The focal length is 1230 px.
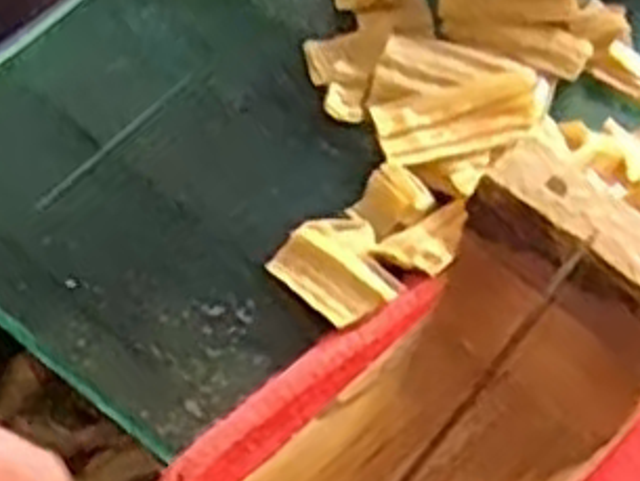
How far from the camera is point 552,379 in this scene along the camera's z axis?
33.6 centimetres

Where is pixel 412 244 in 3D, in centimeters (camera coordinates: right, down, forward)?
(2.8, 0.1, 38.3)

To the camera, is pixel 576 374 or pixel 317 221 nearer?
pixel 576 374

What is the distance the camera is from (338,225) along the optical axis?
1.291 ft

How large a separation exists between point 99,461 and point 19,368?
4.8cm

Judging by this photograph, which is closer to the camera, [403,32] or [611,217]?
[611,217]

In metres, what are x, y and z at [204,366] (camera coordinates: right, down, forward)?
(-0.034, 0.037, 0.364)

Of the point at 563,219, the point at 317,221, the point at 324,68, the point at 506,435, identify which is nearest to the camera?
the point at 563,219

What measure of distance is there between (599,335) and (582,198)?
0.034 meters

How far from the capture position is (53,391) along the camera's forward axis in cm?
47.4

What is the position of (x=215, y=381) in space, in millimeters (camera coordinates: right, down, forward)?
(-31, 41, 361)

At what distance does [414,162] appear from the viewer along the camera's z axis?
40.6 cm

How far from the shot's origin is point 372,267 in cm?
38.7

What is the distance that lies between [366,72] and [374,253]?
0.246ft

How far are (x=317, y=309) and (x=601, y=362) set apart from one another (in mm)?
93

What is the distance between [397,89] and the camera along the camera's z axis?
1.390 feet

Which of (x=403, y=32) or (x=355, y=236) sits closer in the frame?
(x=355, y=236)

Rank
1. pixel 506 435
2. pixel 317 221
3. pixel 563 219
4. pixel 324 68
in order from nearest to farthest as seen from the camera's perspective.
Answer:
pixel 563 219
pixel 506 435
pixel 317 221
pixel 324 68

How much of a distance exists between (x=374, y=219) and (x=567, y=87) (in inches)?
3.76

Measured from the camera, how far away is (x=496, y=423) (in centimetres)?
33.5

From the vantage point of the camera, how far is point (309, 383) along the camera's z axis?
355 mm

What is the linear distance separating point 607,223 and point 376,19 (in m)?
0.167

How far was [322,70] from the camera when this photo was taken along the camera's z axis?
1.427 ft
